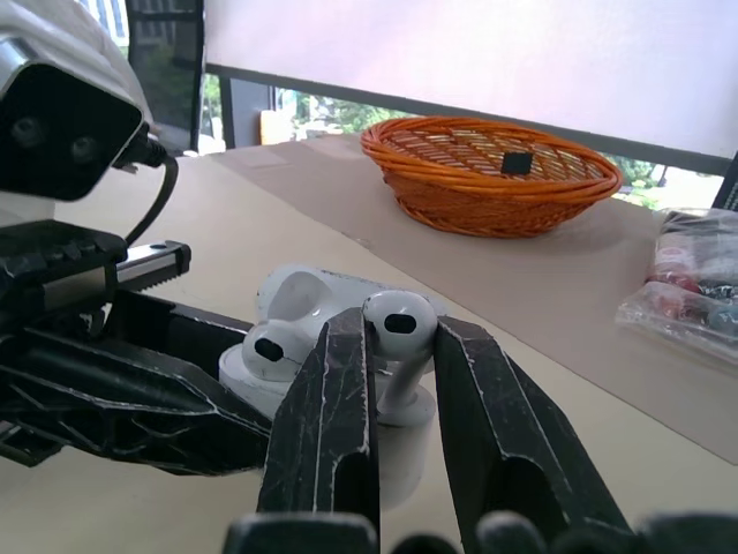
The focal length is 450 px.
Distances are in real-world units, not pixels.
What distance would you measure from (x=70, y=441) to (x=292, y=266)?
2.51 inches

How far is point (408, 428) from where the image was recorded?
109 millimetres

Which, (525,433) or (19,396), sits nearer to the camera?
(525,433)

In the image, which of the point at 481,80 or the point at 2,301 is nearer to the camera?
the point at 2,301

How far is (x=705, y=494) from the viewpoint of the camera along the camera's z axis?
209 mm

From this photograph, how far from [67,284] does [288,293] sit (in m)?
0.06

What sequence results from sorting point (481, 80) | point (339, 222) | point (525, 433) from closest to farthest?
point (525, 433) → point (339, 222) → point (481, 80)

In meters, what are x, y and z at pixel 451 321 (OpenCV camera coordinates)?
(0.017, 0.009, 0.095)

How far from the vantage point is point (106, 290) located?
0.13 meters

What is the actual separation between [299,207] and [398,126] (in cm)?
17.0

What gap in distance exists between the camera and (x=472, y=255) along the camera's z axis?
40.5 centimetres

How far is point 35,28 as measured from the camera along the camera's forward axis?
108mm

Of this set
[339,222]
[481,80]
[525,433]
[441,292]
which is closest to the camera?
[525,433]

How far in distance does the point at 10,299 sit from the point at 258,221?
1.148 ft

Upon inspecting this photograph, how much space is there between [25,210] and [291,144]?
1.953 ft

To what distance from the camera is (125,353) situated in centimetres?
10.1

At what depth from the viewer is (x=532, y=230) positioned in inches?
16.91

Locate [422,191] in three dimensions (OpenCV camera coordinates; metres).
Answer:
(0.047, -0.082, 0.418)

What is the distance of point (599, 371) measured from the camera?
0.28 m

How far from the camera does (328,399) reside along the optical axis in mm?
66

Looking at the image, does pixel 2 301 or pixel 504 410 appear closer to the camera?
pixel 504 410

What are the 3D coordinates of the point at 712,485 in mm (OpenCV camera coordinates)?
(162, 98, 213)

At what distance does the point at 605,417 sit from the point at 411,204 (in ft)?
0.89
